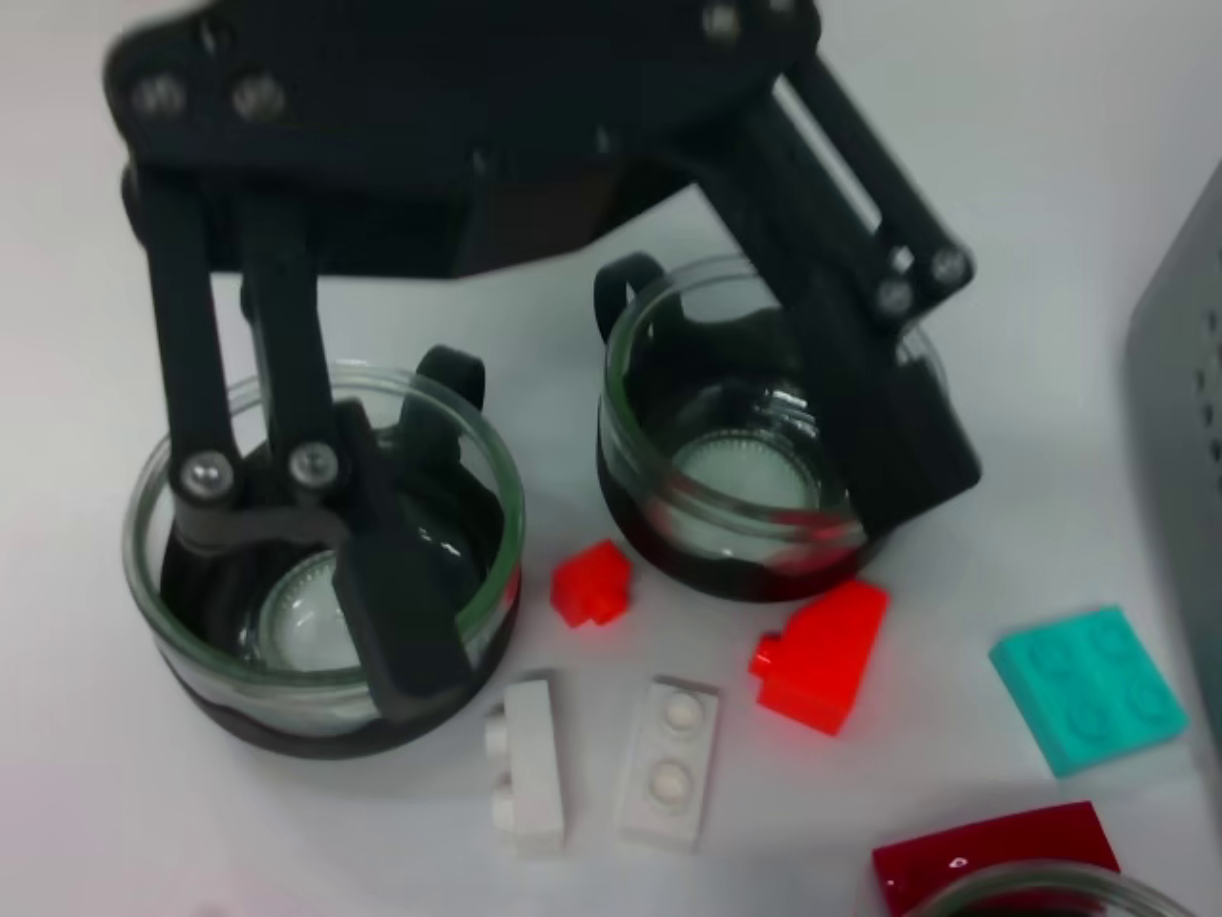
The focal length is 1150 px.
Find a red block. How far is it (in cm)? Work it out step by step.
Position in the image: (812, 667)
Endpoints: (790, 715), (838, 588)
Apparent size = √((838 − 790)² + (715 − 588)²) = 136 px
Real size ≈ 3.0 cm
Depth = focal length × real size ÷ apparent size = 1150 × 3.0 ÷ 136 = 25.4 cm
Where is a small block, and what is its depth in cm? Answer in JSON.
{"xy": [1083, 682], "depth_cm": 25.5}
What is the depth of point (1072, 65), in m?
0.399
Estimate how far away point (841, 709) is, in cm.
24.1
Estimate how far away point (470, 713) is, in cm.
24.7
